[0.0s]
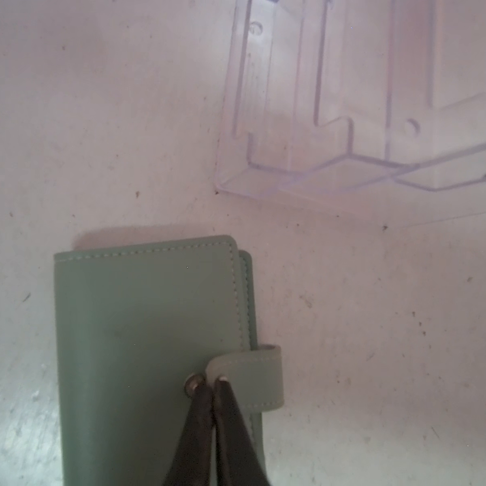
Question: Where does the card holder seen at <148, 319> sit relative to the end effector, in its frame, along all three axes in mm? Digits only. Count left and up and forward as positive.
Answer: 22, 17, 18

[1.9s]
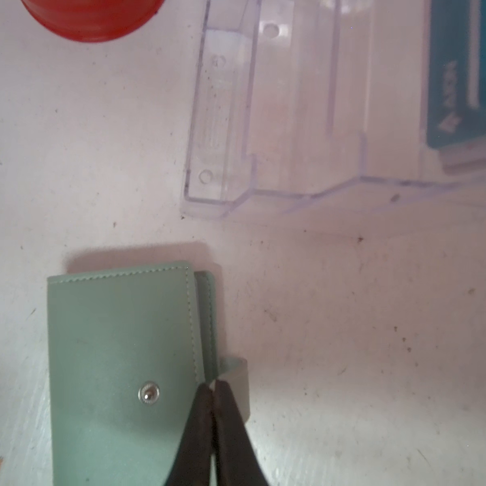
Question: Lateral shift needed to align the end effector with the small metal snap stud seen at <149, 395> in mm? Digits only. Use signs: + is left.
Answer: 25

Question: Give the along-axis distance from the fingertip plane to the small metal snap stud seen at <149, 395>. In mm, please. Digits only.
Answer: 14

